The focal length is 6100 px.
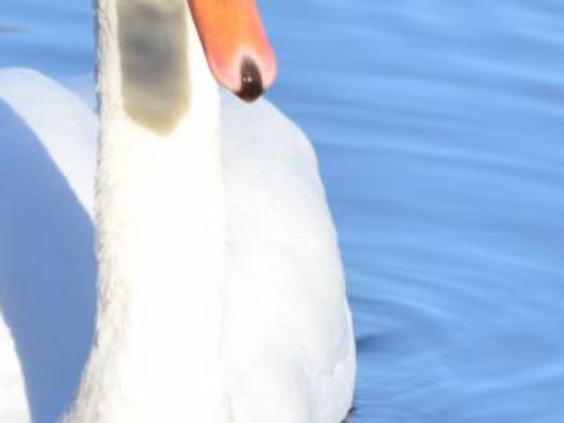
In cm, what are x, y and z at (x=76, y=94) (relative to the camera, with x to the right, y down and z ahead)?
(-60, -34, 1787)

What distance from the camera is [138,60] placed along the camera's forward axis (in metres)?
14.3

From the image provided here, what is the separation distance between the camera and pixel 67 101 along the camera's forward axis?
17.5 meters

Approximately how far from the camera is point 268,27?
23512 mm

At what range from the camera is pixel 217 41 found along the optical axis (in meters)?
12.7

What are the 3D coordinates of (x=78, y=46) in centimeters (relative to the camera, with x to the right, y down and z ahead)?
(-77, -62, 2293)

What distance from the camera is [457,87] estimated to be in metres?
22.5

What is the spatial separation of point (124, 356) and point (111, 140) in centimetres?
58

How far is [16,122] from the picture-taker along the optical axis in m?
16.9

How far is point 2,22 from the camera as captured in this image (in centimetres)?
2341

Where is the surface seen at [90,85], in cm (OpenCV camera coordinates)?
(-56, -37, 1796)

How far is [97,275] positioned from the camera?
1500 centimetres

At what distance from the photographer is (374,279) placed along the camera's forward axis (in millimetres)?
19507
